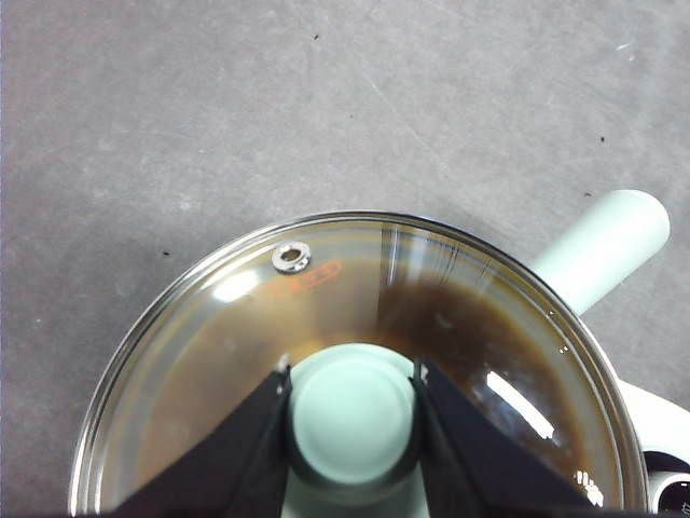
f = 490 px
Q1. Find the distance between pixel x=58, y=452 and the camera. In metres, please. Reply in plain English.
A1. Close to 0.279 m.

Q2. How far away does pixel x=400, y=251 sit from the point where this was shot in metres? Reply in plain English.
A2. 0.172 m.

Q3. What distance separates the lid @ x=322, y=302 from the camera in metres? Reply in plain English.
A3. 0.165 m or so.

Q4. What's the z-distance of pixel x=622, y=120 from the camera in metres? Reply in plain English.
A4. I'd estimate 0.377 m.

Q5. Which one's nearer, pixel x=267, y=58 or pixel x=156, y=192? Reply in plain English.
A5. The closer one is pixel x=156, y=192.

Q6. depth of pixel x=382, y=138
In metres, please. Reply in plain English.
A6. Depth: 0.372 m.

